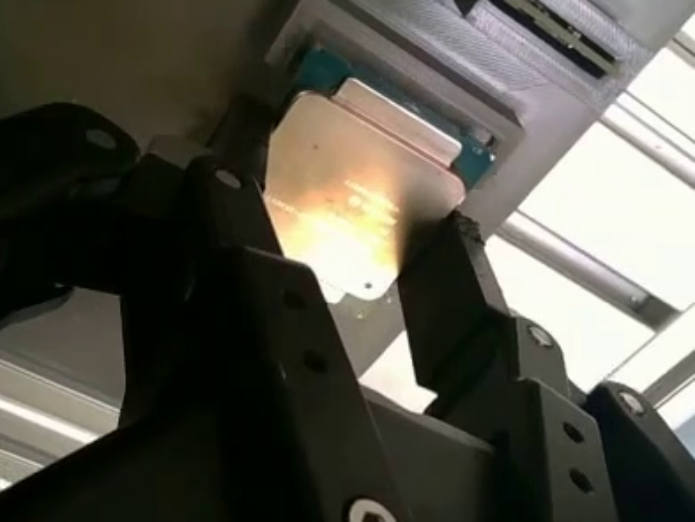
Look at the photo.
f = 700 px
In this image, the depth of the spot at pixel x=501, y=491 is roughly 9 centimeters.
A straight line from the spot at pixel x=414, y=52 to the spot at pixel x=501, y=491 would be 9 centimeters long.
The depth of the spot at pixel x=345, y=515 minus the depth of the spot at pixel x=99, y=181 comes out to -4 centimeters.
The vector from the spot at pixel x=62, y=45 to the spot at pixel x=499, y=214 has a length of 11 centimeters.
